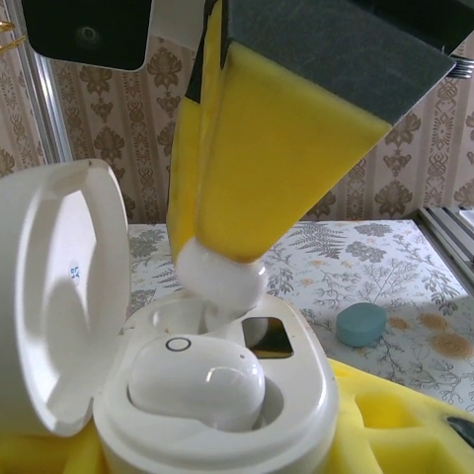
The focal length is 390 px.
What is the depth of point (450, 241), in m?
0.60
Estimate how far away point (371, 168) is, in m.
0.72
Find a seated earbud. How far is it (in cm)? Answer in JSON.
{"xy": [206, 379], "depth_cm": 5.5}
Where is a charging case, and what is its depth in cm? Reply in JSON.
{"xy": [23, 232], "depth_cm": 4.4}
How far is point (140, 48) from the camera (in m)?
0.14
